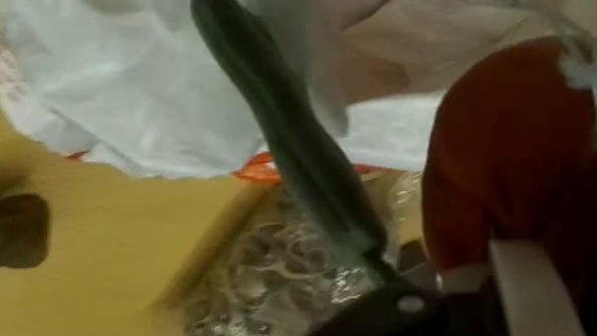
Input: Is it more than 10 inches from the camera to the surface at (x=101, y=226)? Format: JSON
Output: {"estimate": true}
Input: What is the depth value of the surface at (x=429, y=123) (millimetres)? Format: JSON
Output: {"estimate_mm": 357}
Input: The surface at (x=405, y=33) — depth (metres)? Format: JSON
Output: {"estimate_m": 0.45}
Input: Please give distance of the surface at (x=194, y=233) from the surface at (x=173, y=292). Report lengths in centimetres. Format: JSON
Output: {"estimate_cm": 10}
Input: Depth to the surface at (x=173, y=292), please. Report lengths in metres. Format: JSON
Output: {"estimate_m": 0.71}
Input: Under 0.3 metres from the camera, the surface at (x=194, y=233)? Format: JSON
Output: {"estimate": false}
